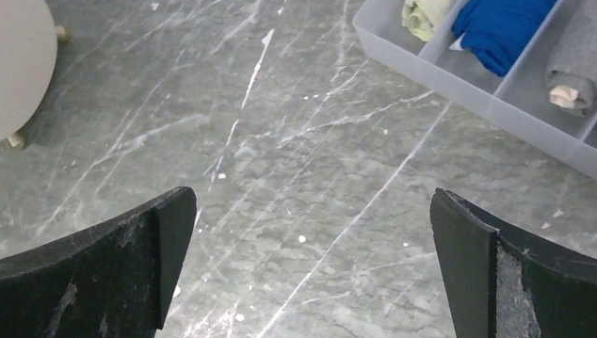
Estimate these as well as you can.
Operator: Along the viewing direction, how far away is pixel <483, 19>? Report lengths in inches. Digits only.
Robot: 13.1
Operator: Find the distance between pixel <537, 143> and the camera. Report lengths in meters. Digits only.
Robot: 0.331
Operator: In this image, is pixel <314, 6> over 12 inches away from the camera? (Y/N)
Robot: Y
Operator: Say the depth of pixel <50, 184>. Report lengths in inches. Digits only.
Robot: 20.5
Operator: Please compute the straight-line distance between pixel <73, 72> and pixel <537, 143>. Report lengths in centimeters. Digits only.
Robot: 55.6
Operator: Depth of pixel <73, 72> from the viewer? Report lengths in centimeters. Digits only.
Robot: 55.2
